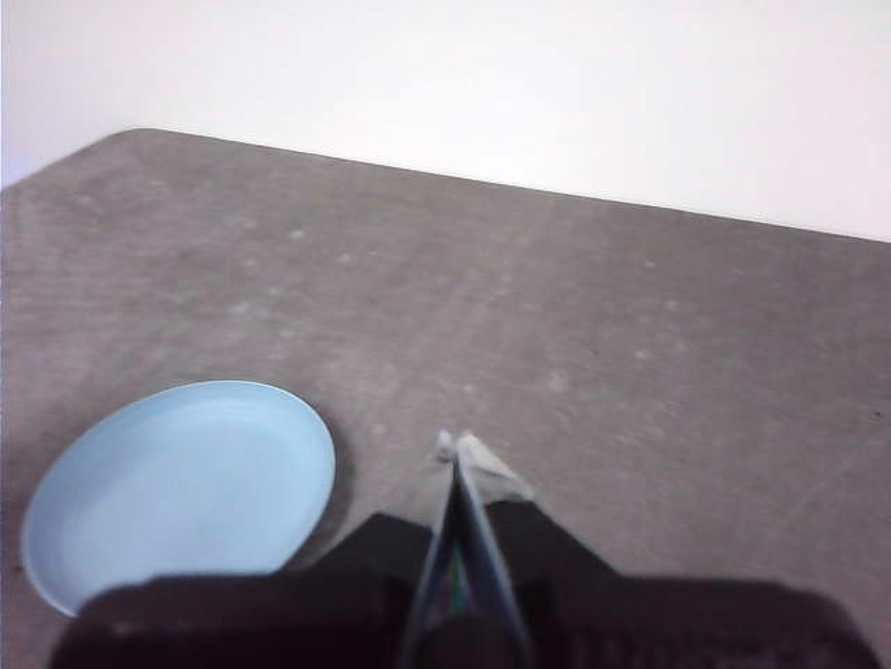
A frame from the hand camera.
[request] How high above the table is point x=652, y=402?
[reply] It's 0.0 cm up.
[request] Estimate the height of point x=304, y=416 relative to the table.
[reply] Its height is 2.5 cm.
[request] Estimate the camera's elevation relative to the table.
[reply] The camera is at 37.8 cm.
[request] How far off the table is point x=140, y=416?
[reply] It's 1.6 cm up.
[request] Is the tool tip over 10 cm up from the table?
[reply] yes
